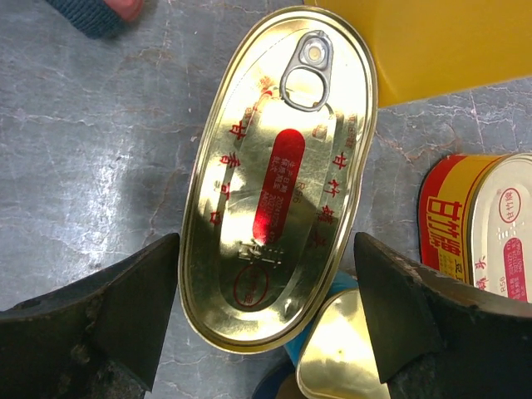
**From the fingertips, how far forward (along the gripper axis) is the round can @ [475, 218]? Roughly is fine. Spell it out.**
two centimetres

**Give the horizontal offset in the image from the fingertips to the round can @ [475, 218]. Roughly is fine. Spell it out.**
eleven centimetres right

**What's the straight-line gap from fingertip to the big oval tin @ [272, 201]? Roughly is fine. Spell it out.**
two centimetres

